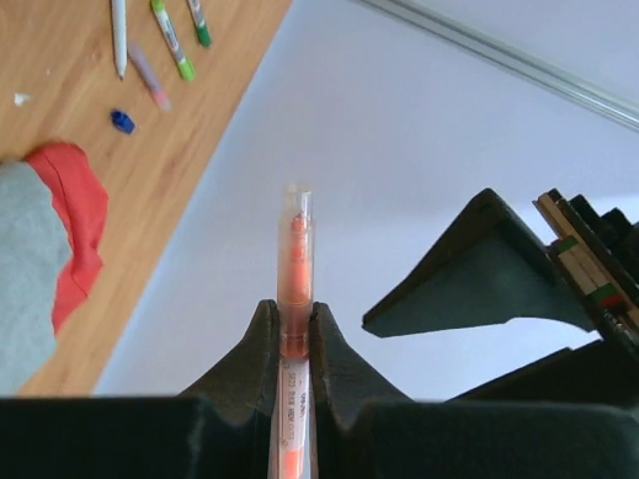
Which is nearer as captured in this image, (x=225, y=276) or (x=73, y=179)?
(x=73, y=179)

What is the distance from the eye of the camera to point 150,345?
2.540 ft

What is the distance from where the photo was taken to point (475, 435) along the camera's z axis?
0.106ft

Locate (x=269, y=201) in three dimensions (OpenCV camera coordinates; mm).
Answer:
(-87, -65, 822)

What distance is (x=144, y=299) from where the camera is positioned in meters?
0.777

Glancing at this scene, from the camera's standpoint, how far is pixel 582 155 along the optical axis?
0.872 metres

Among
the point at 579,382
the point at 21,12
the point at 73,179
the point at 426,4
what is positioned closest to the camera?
the point at 579,382

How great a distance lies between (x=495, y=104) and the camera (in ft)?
2.869

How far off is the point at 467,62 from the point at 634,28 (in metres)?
0.253

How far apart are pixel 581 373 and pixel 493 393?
0.089ft

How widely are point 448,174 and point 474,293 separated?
2.203 ft

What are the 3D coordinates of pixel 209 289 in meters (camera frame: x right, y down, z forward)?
(-0.183, 0.085, 0.794)

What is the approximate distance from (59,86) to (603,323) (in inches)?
14.25

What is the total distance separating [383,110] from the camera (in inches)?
33.84

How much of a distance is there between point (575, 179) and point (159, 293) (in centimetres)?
75.3

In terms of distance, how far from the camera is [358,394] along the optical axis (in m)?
0.078

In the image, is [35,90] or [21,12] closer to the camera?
[21,12]

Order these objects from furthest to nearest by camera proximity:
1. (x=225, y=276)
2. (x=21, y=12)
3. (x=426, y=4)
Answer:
(x=426, y=4)
(x=225, y=276)
(x=21, y=12)

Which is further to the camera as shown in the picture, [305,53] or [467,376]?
[305,53]

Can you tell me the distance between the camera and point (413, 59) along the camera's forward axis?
876 mm

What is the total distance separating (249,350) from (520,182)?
2.794ft

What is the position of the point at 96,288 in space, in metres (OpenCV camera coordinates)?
(-0.271, 0.060, 0.570)

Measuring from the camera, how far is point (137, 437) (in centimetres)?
3.1
